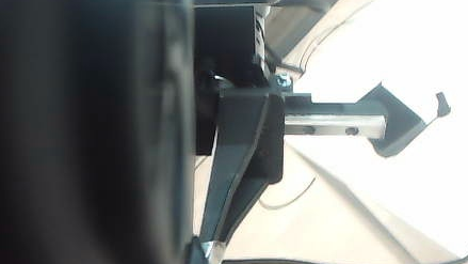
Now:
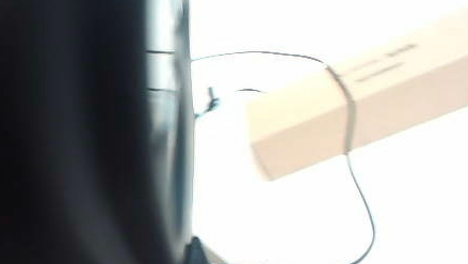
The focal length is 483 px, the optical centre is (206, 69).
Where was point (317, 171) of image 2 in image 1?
out of view
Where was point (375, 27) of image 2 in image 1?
out of view
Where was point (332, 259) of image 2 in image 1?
out of view
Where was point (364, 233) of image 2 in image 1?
out of view
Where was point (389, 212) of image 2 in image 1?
out of view
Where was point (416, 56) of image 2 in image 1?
out of view
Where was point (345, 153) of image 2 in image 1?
out of view
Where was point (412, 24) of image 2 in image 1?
out of view
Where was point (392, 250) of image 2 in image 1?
out of view
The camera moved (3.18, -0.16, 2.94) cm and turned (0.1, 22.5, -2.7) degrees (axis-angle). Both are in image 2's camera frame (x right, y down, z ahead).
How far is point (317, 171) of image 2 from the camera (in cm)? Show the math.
In image 1: out of view, so can't triangulate
Depth by eye ~ 50.6 cm
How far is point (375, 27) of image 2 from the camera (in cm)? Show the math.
In image 1: out of view, so can't triangulate
Depth by eye ~ 63.7 cm
